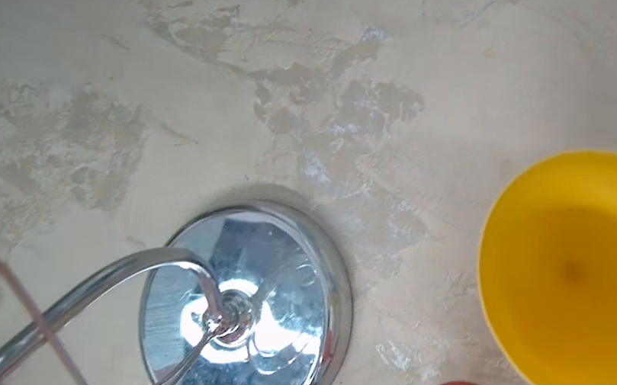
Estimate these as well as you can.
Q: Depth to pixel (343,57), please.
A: 0.385 m
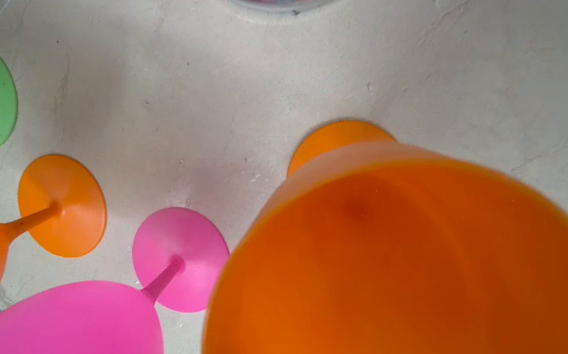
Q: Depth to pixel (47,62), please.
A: 0.259 m
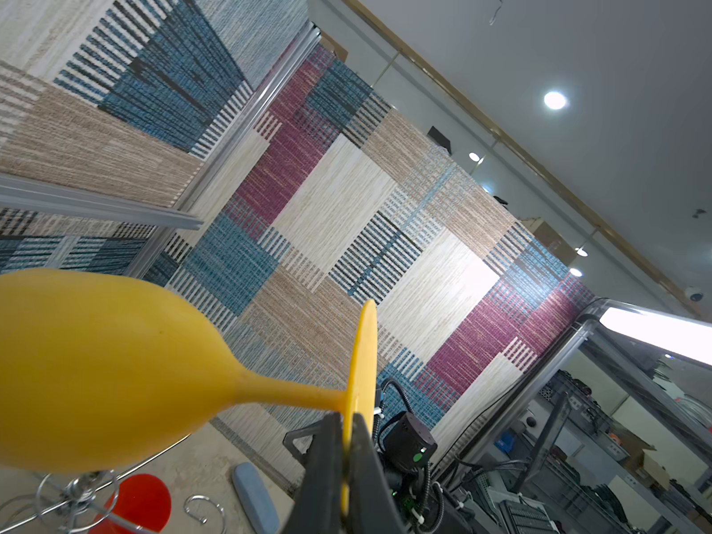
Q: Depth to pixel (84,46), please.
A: 0.371 m
